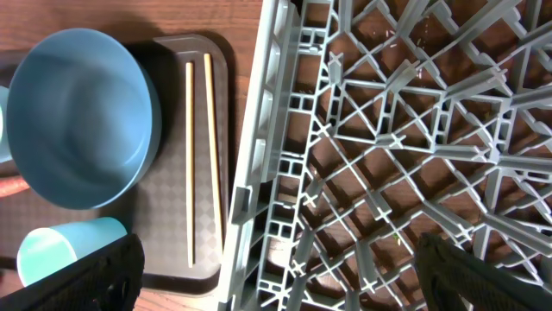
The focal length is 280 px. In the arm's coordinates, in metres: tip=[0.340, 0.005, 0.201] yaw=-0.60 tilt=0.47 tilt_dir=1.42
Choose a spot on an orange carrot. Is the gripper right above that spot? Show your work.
Orange carrot: pixel (14, 185)
Spot straight below the gripper: (308, 200)
Error right in the picture: about -0.401 m
Error up in the picture: about -0.009 m, after correcting for the viewing angle (in raw pixels, the point is above the landing spot)
Picture right, in the arm's axes = (cos(yaw), sin(yaw)) = (cos(-0.60), sin(-0.60)) = (0.825, -0.565)
Picture up, in the arm's axes = (-sin(yaw), cos(yaw)) = (0.565, 0.825)
Move = error right * picture right + error up * picture up = -0.401 * (0.825, -0.565) + (-0.009) * (0.565, 0.825) = (-0.336, 0.219) m
Target = tip + move = (0.340, 0.005) + (-0.336, 0.219) = (0.004, 0.224) m
Distance to move = sqrt((-0.336)^2 + 0.219^2) = 0.401 m
Lined up (within 0.02 m)? 0.401 >= 0.02, so no
